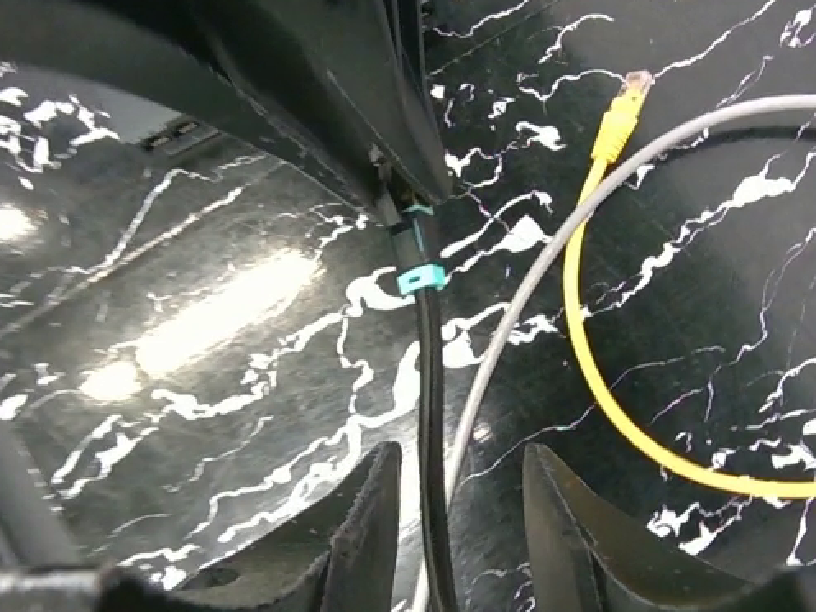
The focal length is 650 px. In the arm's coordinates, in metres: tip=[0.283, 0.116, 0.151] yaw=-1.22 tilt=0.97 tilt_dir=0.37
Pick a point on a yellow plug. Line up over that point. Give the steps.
Yellow plug: at (619, 118)
Spot straight below the gripper: (470, 449)
Gap right in the image ≈ 0.068 m
Gap up in the image ≈ 0.147 m
Image right, in the arm's axes = (cos(yaw), sin(yaw)) = (cos(-1.22), sin(-1.22)) = (0.344, -0.939)
Image up, in the arm's axes = (-sin(yaw), cos(yaw)) = (0.939, 0.344)
Move = gap right · image right + gap up · image up = 0.068 · (0.344, -0.939) + 0.147 · (0.939, 0.344) = (0.161, -0.013) m
Goal = tip + move = (0.283, 0.116) + (0.161, -0.013) = (0.444, 0.103) m
Length of the move = √(0.161² + (-0.013)²) = 0.162 m
Already lined up (within 0.02 m)? 0.162 ≥ 0.02, so no
